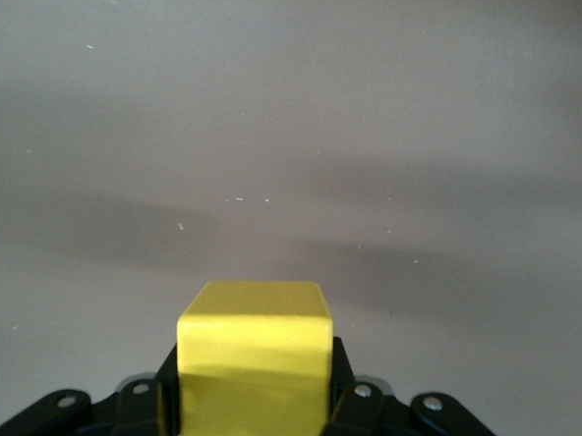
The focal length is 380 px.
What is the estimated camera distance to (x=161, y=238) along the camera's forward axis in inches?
12.20

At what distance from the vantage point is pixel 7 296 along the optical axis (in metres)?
0.333

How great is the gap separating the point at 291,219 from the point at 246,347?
183mm

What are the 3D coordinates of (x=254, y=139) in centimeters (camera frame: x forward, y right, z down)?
(28.1, -2.7, -5.8)

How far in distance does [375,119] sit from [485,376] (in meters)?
0.257

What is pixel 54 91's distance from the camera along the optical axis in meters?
0.273

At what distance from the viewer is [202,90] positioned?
0.270 m

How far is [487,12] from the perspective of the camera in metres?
0.248

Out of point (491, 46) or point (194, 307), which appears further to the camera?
point (491, 46)

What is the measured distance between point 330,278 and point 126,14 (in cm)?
24.6

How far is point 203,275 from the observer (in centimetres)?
32.0

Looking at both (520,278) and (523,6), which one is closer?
(523,6)

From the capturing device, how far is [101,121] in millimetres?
279

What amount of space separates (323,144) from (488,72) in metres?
0.122

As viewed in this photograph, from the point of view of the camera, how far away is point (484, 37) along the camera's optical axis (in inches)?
9.96

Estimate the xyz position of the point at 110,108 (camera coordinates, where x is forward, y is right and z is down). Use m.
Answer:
(0.276, -0.132, -0.080)
